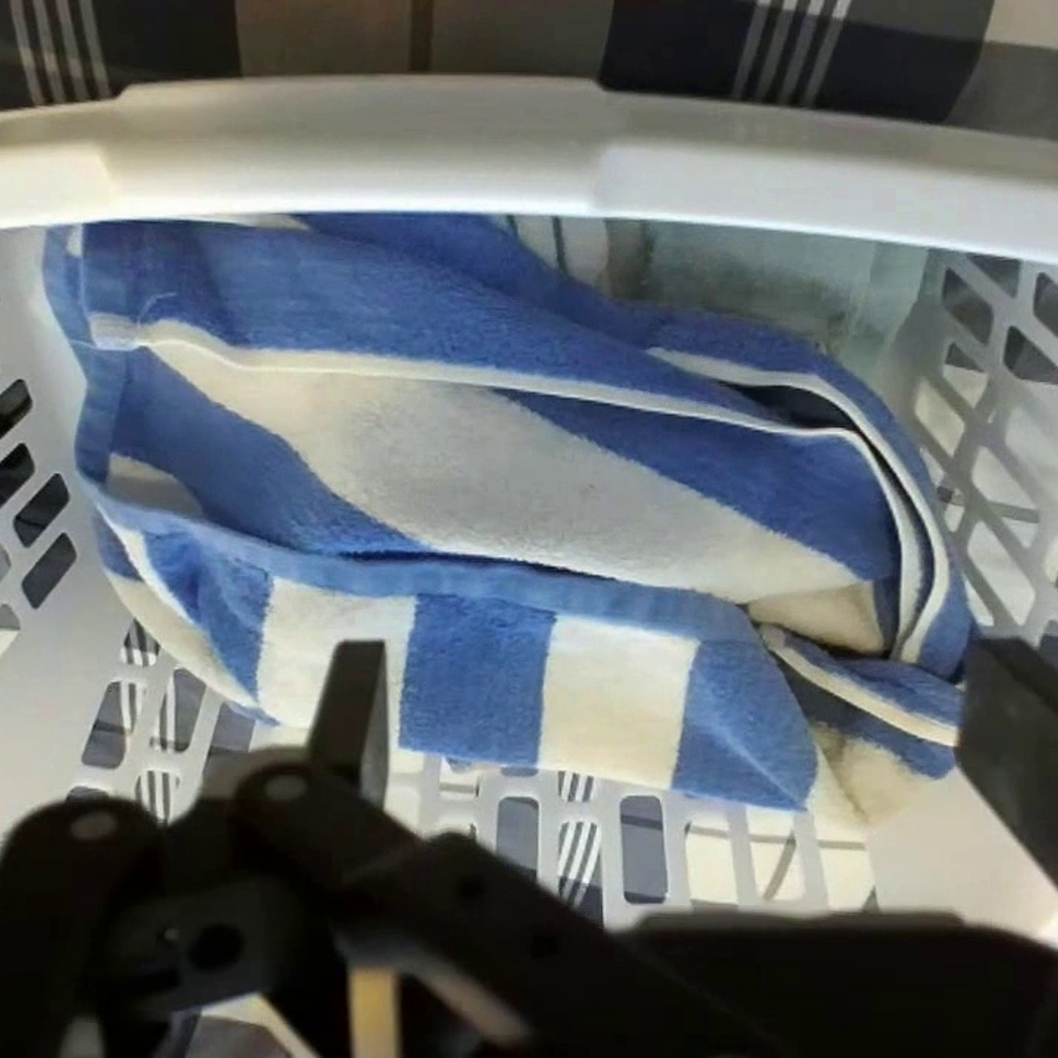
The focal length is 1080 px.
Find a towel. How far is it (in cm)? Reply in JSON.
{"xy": [444, 457], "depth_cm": 43.8}
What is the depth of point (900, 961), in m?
0.091
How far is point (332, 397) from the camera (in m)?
0.439
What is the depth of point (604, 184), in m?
0.261
